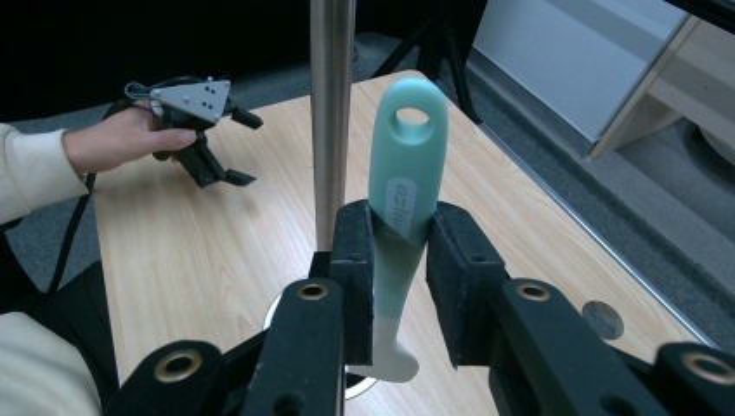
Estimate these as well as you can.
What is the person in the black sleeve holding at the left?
The sleeve is actually cream-coloured, and the hand is holding a black and silver gripper-like device.
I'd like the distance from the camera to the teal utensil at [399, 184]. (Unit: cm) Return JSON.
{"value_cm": 9.3}
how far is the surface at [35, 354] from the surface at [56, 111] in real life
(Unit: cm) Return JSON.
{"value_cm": 140.8}
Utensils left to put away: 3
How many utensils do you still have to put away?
3 utensils
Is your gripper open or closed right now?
It is closed around an object, with the jaws held apart by its width.
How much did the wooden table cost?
I can't tell the table's price from a photo.
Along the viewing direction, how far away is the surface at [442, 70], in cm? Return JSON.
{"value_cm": 177.4}
